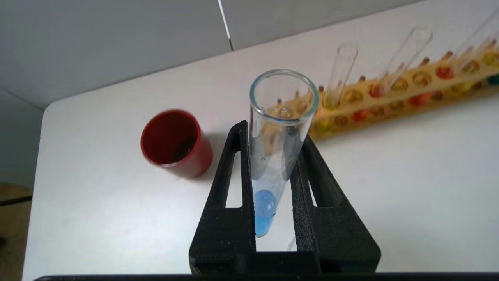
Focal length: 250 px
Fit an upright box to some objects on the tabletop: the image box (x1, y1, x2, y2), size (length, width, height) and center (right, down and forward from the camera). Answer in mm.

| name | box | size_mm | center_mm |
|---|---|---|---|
| red plastic cup | [141, 110, 213, 178] | [83, 80, 92] | [-97, 11, 371] |

